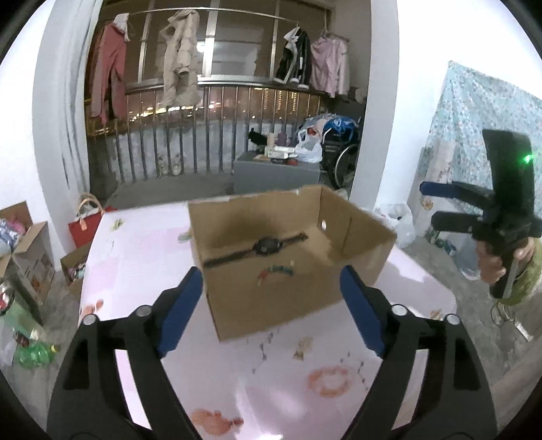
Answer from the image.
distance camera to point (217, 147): 2.2 m.
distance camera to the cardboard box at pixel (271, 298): 0.2 m.
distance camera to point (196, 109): 1.9 m.
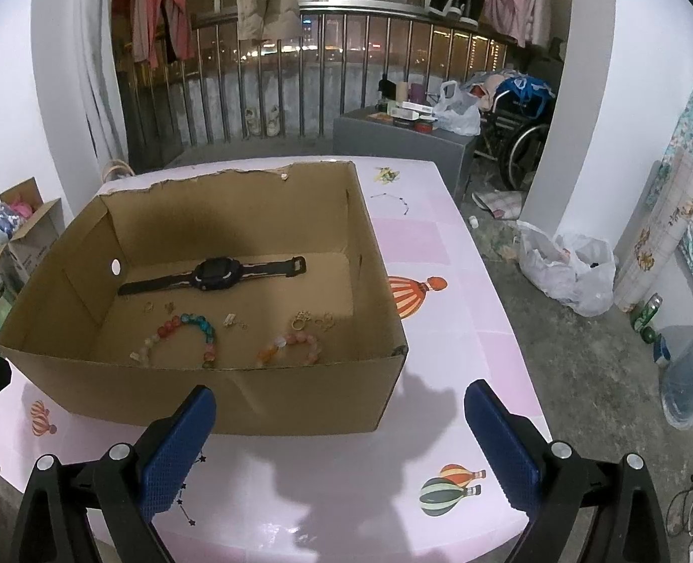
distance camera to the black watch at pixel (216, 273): 0.3 m.
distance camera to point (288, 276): 0.3 m.
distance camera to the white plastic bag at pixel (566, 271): 0.9 m.
